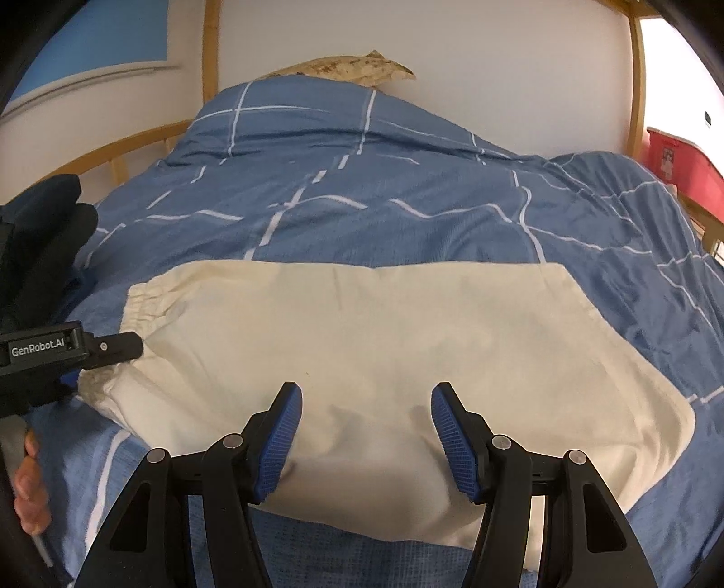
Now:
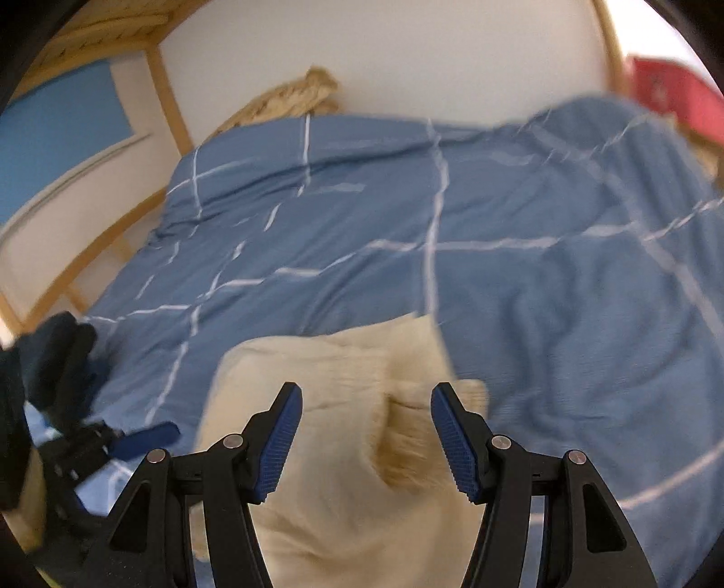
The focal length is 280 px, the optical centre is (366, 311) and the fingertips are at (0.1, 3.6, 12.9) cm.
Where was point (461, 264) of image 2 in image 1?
[554, 243]
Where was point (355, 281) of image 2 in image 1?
[477, 231]
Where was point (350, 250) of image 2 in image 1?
[460, 206]
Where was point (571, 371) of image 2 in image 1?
[646, 324]
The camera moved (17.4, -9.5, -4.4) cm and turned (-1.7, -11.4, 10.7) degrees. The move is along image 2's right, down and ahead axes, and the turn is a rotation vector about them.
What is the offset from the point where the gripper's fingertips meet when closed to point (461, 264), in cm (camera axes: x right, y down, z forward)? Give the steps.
Same point in image 1: (554, 243)
Lens distortion: too large to triangulate
Depth by eye ≈ 28.9 cm
Right of the camera ≈ 10.3 cm
Down from the camera ≈ -5.1 cm
From the fingertips = (right, down, depth) − fingertips = (10.3, -5.1, 28.9) − (0.1, 3.6, 12.9) = (10.2, -8.7, 16.0) cm
Between the fingers? no
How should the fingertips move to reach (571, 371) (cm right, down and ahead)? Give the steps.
Same point in image 1: (646, 324)
Lens distortion: too large to triangulate
Depth by eye ≈ 16.2 cm
Right of the camera ≈ 15.1 cm
Down from the camera ≈ 4.4 cm
From the fingertips = (right, down, depth) − fingertips = (15.1, 4.4, 16.2) − (0.1, 3.6, 12.9) = (15.0, 0.8, 3.3) cm
Between the fingers? no
